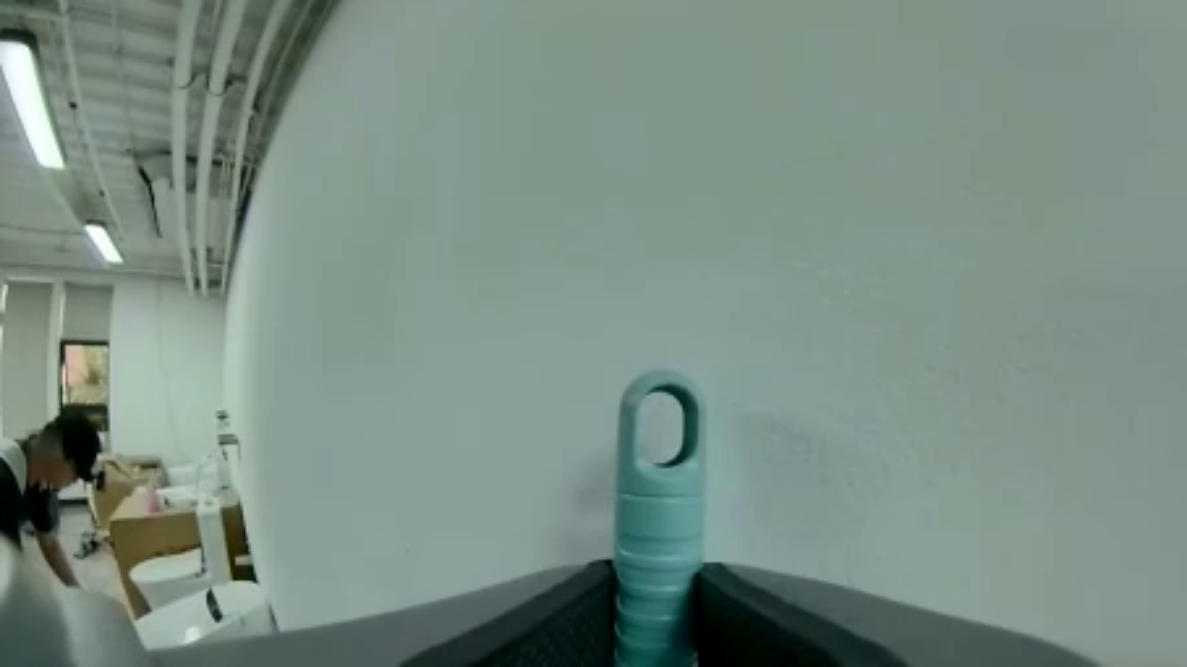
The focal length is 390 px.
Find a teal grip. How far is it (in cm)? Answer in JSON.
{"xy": [660, 500], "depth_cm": 9.8}
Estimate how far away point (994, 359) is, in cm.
7.7
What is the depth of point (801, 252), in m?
0.102
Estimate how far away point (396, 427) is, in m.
0.228
